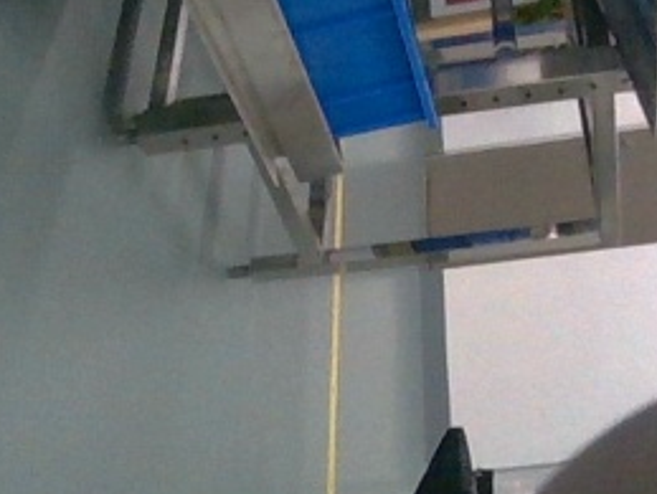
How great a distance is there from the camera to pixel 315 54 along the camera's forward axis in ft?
4.325

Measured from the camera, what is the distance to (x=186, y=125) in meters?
1.624

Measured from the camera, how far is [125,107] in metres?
1.696

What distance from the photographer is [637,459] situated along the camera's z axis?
0.088 meters
